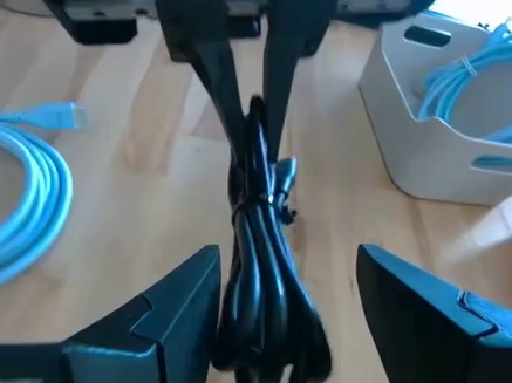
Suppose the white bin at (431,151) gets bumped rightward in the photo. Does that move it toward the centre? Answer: no
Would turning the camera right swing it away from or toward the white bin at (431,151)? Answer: toward
